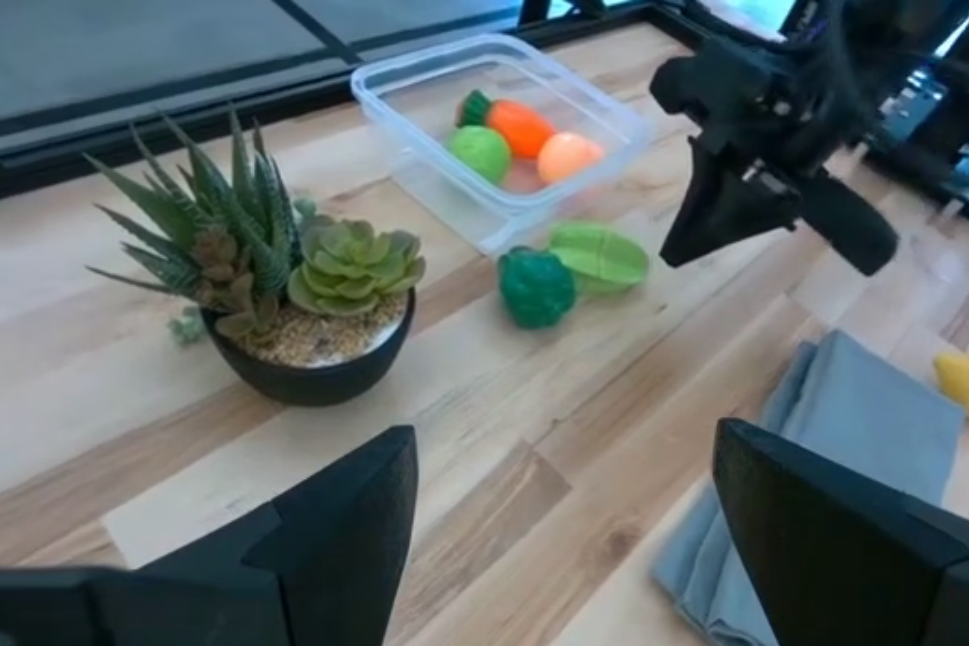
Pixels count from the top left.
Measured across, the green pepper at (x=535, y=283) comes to 0.05 m.
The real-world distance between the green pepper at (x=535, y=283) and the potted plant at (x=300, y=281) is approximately 0.14 m.
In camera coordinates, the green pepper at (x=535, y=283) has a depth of 0.37 m.
